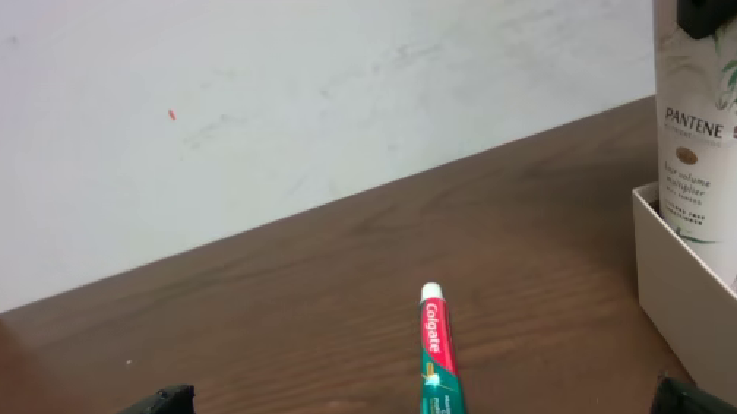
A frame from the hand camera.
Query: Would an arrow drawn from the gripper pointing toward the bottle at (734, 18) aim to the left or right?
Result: right
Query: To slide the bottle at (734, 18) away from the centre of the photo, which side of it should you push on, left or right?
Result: left
